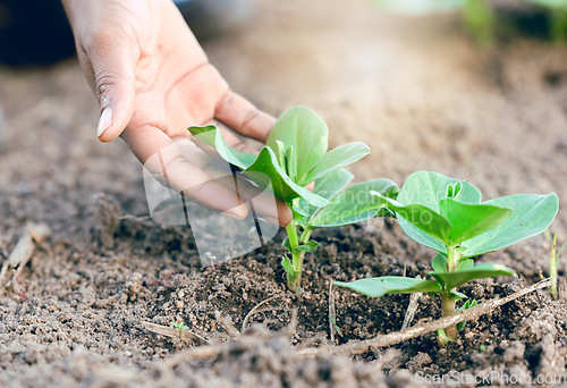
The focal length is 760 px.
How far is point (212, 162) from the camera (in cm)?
45.0
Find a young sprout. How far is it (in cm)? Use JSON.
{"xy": [457, 235], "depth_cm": 39.1}
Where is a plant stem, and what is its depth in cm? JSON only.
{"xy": [447, 294], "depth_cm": 40.6}
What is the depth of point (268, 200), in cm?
42.4
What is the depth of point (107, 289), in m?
0.475
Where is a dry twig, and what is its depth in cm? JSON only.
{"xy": [423, 327], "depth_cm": 40.4}
